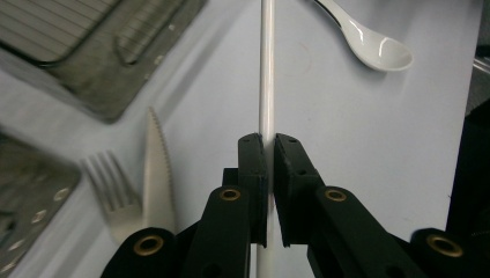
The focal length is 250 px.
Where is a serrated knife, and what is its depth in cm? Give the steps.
Position in the image: (158, 205)
Edges: (145, 170), (170, 170)
Apparent size = 170 - 145 = 25 px
Actual size ≈ 1.6 cm
Distance = focal length * actual size / apparent size = 250 * 1.6 / 25 = 16.0 cm
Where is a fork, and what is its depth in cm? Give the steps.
Position in the image: (119, 203)
Edges: (100, 201), (130, 188)
Apparent size = sqrt((130 - 100)^2 + (201 - 188)^2) = 33 px
Actual size ≈ 2.1 cm
Distance = focal length * actual size / apparent size = 250 * 2.1 / 33 = 15.9 cm
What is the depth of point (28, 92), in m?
0.19
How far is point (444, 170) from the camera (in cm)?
21.0
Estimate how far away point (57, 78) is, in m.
0.13
